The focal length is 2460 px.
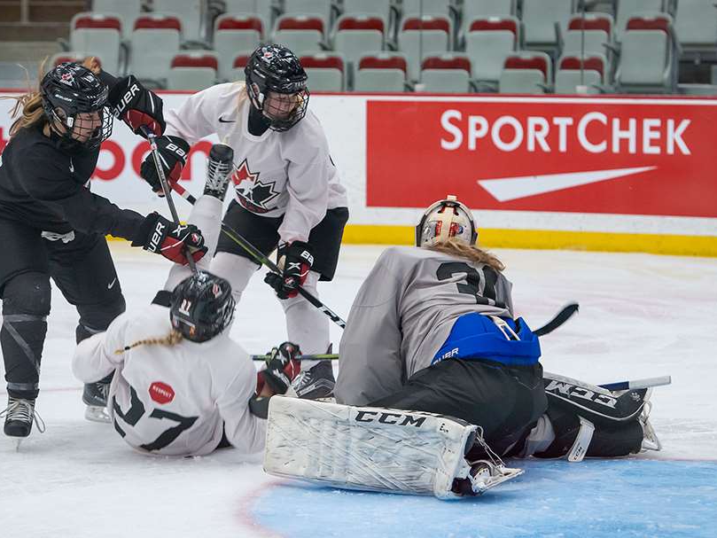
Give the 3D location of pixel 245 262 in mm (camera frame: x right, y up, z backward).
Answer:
(-379, 21, -8292)

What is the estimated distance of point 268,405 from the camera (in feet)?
20.4

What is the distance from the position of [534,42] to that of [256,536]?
42.0 feet

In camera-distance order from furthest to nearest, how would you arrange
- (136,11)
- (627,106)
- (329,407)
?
(136,11) > (627,106) > (329,407)

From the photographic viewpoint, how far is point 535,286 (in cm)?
1289

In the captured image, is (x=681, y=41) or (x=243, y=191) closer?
(x=243, y=191)

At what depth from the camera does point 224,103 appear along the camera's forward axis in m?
8.05

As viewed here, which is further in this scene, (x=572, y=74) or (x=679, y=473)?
(x=572, y=74)

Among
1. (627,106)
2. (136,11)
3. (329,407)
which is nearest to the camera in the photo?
(329,407)

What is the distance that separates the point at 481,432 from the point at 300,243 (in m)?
1.94

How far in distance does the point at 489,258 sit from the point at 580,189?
864 centimetres

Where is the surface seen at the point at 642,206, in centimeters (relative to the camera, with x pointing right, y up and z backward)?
(172, 38, -1494)

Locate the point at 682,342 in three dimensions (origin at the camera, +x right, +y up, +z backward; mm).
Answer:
(1352, -307, -10257)

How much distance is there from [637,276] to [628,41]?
3.63 m

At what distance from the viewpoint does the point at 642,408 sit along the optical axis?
6.76 metres

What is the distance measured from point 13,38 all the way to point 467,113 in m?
6.04

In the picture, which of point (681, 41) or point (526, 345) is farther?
point (681, 41)

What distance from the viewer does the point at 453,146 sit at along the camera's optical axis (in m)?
15.4

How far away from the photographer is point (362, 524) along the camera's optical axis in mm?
5500

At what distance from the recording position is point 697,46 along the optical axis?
56.9 ft

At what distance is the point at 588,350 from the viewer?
32.4 ft

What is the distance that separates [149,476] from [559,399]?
1.14 metres

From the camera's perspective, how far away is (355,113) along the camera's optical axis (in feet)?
51.3
